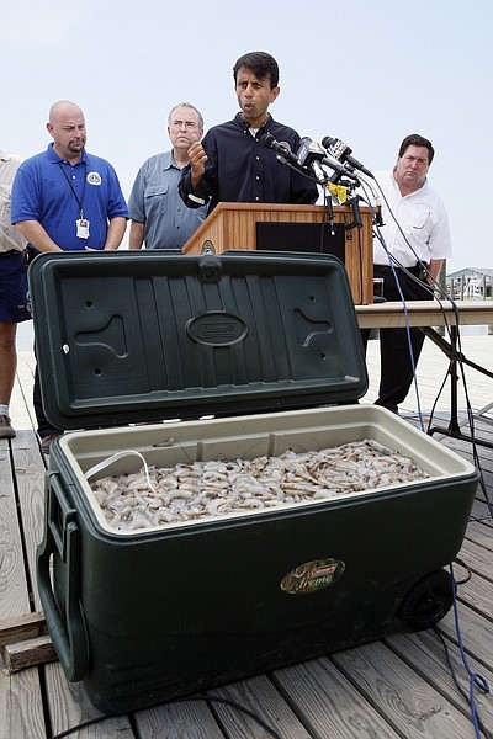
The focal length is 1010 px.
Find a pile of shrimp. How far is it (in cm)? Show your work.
Position in the image: (247, 483)
Edge pixels: (99, 503), (414, 463)
Size in the image = sqrt((414 - 99)**2 + (503 - 463)**2) = 318 px
Actual size ~ 73.5 cm
Distance = focal length * actual size / size in the image = 1010 * 73.5 / 318 = 233.4 cm
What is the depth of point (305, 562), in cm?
209.7
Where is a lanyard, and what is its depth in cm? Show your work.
Position in the image: (74, 189)
Edge pixels: (61, 161), (83, 217)
Size in the image = sqrt((83 - 61)**2 + (217 - 161)**2) = 60 px
Actual size ~ 24.1 cm
Distance = focal length * actual size / size in the image = 1010 * 24.1 / 60 = 405.7 cm
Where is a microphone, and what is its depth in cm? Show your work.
Position in the image: (322, 157)
Edge pixels: (300, 147), (356, 181)
Size in the image = sqrt((356 - 300)**2 + (181 - 147)**2) = 66 px
Actual size ~ 20.1 cm
Distance = focal length * actual size / size in the image = 1010 * 20.1 / 66 = 307.6 cm
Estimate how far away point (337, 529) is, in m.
2.098
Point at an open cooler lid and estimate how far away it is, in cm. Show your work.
Position in the image: (191, 334)
Edge pixels: (36, 336), (359, 334)
Size in the image = sqrt((359 - 36)**2 + (336 - 334)**2) = 323 px
Actual size ~ 79.2 cm
Distance = focal length * actual size / size in the image = 1010 * 79.2 / 323 = 247.7 cm
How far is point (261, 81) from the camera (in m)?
3.425
